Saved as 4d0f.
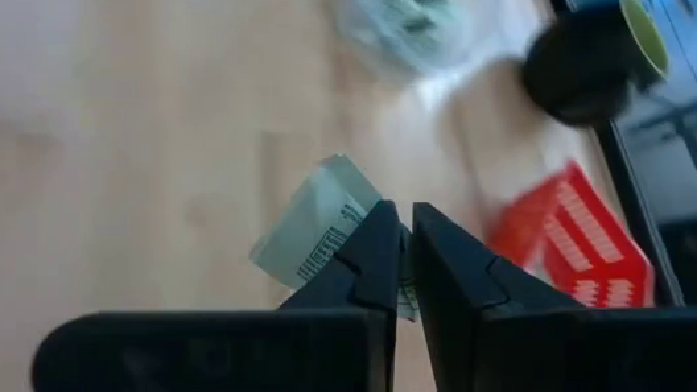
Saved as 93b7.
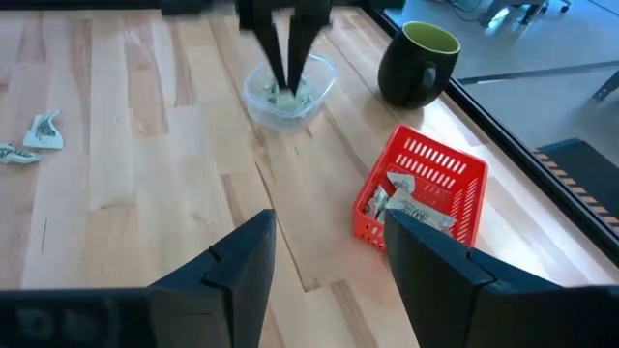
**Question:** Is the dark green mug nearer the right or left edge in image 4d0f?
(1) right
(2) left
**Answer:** (1)

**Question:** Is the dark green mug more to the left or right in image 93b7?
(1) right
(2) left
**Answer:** (1)

